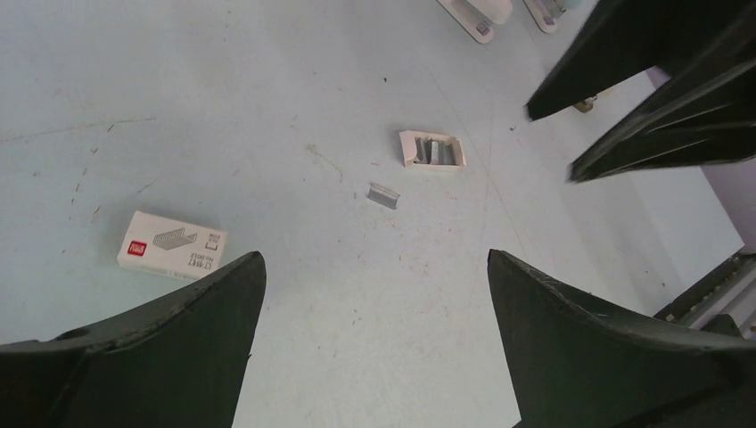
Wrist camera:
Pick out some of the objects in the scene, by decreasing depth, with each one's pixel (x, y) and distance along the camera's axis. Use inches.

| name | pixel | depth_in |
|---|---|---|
| small open cardboard box | [407, 138] | 13.3 |
| white staple box | [154, 244] | 9.0 |

